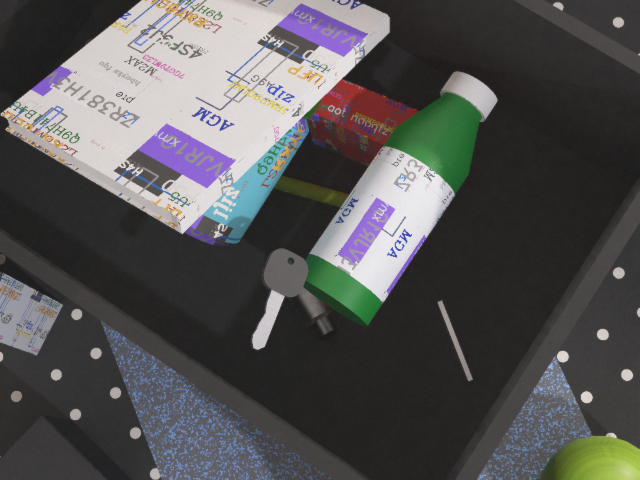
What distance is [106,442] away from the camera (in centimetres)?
75.5

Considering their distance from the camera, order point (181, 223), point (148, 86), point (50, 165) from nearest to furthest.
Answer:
point (181, 223) < point (148, 86) < point (50, 165)

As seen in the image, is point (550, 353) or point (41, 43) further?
point (41, 43)

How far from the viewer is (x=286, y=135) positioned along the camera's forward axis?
672 mm

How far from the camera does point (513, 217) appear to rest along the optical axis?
76.2cm

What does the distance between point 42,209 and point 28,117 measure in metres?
0.176

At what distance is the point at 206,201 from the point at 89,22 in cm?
27.6

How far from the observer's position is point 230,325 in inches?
29.95

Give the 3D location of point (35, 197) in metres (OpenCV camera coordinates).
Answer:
(-0.186, -0.028, 0.787)

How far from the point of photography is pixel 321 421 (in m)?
0.745

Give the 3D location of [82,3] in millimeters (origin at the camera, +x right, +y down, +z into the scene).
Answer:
(-156, -156, 790)

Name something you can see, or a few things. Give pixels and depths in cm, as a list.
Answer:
- key [280,287]: 63.7 cm
- bottle [398,201]: 64.7 cm

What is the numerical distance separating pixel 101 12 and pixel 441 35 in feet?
0.783

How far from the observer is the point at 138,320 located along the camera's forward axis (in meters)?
0.765

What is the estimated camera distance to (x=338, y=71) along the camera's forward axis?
25.14 inches

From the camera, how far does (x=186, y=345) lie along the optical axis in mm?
760

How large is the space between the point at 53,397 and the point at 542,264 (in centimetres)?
32.1

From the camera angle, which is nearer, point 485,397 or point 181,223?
point 181,223
